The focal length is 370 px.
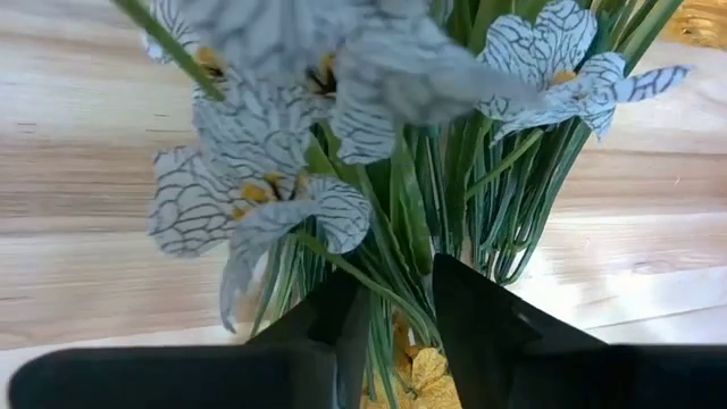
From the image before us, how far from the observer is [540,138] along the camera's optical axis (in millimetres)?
112

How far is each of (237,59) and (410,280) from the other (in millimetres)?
75

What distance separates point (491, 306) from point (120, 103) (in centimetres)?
9.3

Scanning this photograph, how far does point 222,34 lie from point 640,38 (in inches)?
4.53

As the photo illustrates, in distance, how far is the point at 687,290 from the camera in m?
0.244

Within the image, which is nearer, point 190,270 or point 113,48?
point 113,48

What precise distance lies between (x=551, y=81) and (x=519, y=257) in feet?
0.241

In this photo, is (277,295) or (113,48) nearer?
(113,48)

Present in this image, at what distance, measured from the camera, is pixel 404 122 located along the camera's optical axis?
8.6 cm

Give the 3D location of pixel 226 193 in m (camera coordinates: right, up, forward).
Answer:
(-0.032, 0.003, 0.084)

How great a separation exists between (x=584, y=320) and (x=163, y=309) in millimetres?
225

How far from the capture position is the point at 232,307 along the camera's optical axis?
127mm

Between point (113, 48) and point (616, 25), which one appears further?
point (616, 25)

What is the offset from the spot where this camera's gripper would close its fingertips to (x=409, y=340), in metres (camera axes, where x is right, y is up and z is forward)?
(0.005, -0.027, 0.018)

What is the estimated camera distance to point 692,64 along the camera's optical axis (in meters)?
0.130

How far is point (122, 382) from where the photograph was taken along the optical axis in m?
0.036

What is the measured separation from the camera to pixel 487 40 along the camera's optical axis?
0.087 meters

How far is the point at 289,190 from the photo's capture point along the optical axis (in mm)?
86

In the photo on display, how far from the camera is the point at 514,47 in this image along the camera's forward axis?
89 millimetres

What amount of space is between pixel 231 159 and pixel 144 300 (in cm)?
6.9

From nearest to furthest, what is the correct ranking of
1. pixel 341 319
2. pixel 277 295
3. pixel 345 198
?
pixel 341 319, pixel 345 198, pixel 277 295

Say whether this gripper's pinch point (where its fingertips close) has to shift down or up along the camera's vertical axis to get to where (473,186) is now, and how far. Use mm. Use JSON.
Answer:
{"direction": "up", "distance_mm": 26}

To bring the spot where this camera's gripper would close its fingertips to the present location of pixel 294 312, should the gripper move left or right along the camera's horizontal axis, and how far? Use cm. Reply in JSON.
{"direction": "left", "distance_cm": 2.4}

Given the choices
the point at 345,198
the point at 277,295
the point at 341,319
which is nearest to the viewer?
the point at 341,319

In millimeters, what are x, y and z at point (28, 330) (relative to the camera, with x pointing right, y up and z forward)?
(-103, -37, 111)

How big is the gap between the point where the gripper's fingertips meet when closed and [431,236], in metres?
0.014

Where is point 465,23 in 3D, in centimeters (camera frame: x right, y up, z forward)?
(2.4, 4.5, 8.9)
